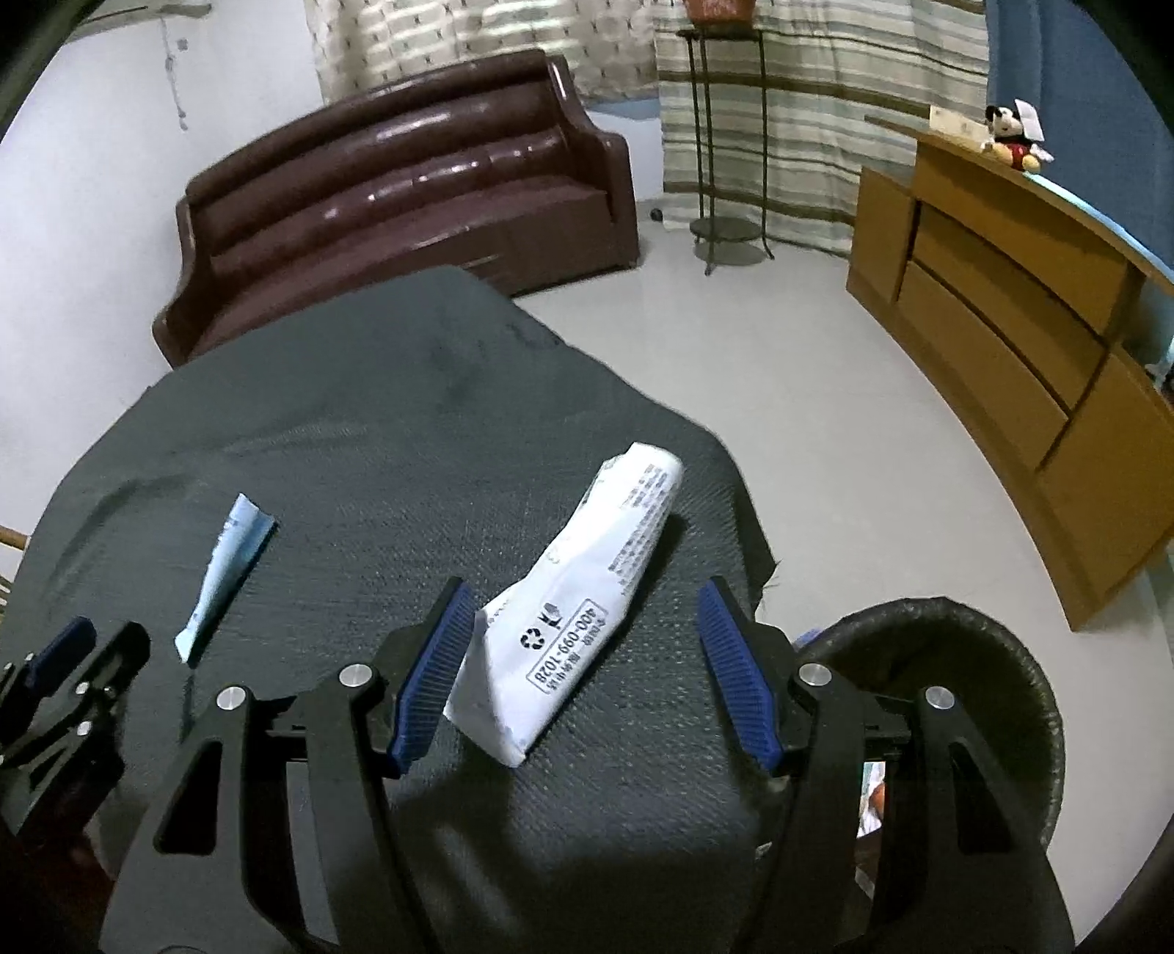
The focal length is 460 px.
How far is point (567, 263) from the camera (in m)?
1.463
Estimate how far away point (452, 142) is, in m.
1.425
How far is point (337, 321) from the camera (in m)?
0.351
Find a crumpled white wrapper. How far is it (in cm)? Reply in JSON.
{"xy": [580, 616], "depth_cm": 11.4}
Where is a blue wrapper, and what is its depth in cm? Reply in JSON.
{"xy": [224, 576], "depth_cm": 14.9}
